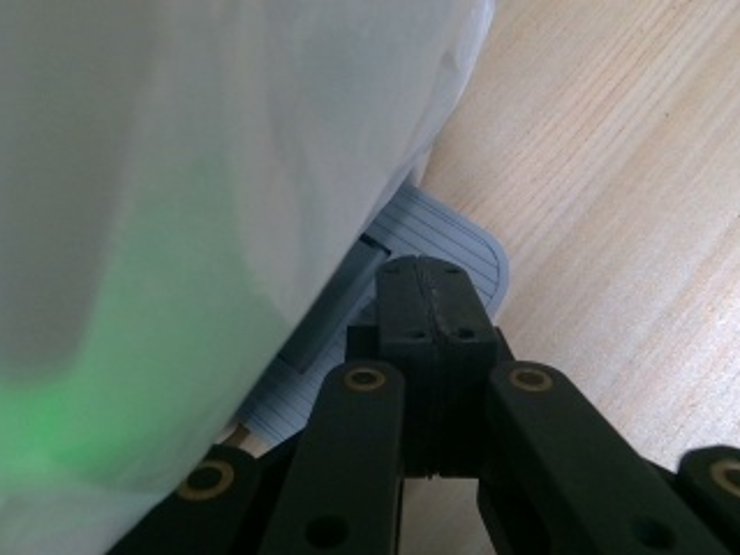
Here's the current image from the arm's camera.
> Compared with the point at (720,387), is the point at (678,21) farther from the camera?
yes
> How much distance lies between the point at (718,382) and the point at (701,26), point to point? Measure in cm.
Around 9.9 centimetres, point to point.
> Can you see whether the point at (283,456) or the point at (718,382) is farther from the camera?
The point at (718,382) is more distant.
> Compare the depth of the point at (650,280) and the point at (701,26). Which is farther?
The point at (701,26) is further.
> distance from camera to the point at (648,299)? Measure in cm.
It's roughly 11.5 centimetres from the lens.
